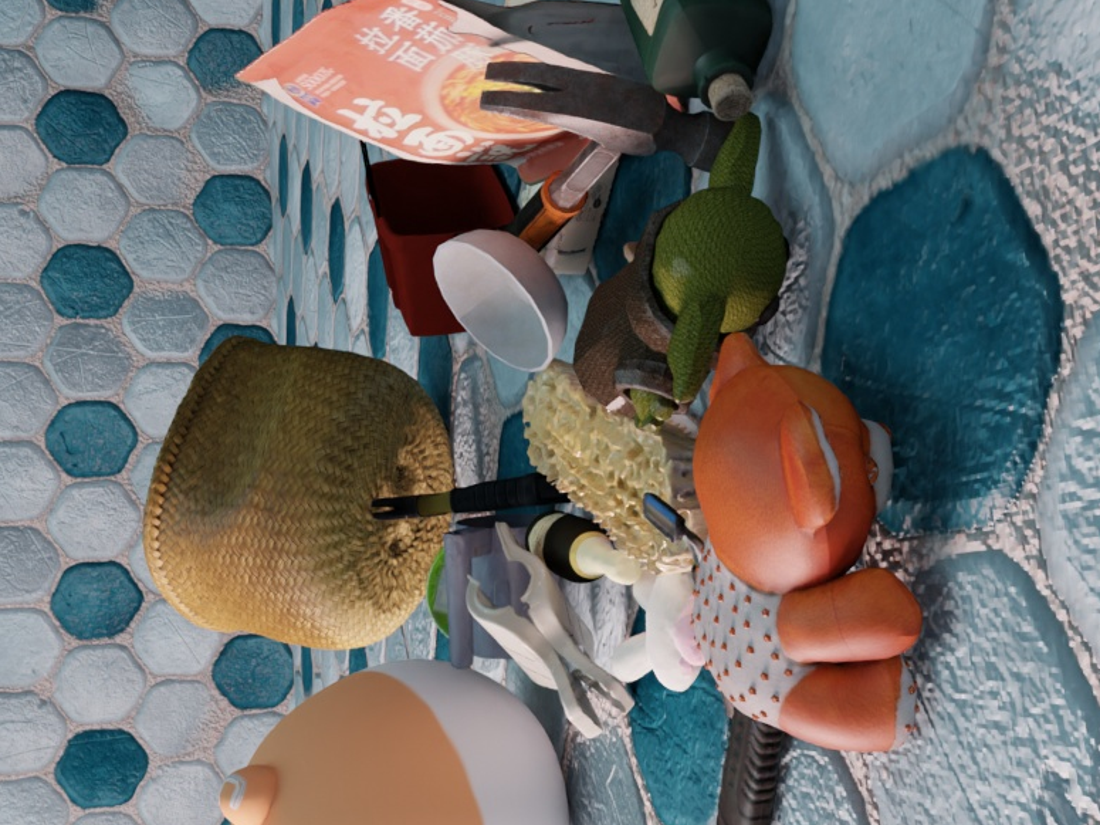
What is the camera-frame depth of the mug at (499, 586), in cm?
101.5
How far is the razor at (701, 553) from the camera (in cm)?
70.1
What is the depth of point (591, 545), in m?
0.874
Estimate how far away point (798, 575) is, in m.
0.551
